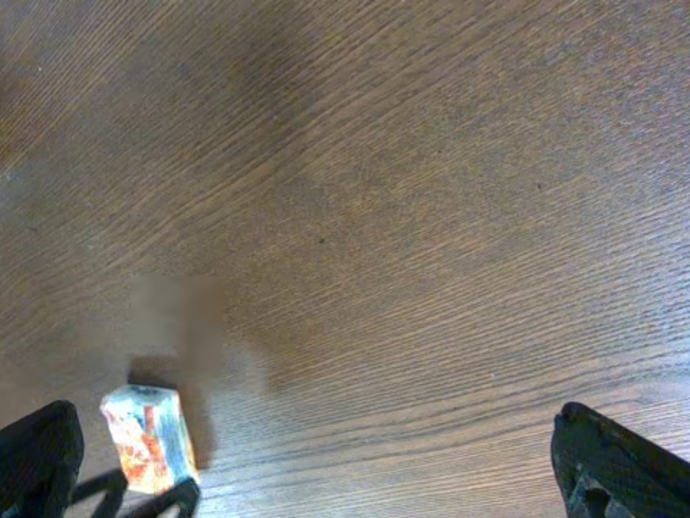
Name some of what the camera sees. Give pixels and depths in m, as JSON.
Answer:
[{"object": "wooden table", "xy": [431, 216], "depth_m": 0.224}]

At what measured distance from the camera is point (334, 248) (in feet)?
0.801

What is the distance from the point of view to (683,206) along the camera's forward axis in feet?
0.633

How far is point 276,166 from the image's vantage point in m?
0.241

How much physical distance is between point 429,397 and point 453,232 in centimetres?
9.1

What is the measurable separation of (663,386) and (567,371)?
0.038m

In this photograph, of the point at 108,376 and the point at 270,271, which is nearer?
the point at 270,271

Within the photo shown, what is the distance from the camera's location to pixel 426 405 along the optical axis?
0.254 metres

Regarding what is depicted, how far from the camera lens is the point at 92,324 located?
1.047 feet

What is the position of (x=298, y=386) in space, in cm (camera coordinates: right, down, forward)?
(-2.8, 7.6, 27.7)

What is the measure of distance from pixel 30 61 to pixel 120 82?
71 mm

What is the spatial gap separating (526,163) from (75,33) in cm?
25.6

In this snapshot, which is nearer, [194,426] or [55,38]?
[55,38]

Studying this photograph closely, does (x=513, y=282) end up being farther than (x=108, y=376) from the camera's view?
No

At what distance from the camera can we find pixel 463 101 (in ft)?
0.676

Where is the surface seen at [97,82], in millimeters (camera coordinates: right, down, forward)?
(-145, -103, 261)

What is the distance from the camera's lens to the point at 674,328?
20.7 centimetres

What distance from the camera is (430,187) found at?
22.1cm
